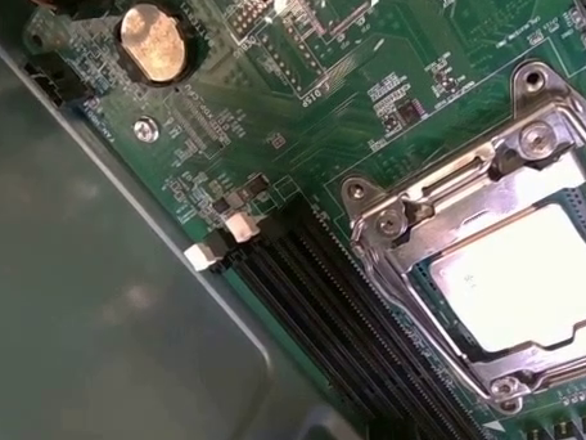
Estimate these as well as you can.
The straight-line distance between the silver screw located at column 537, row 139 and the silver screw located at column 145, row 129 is 117 mm.
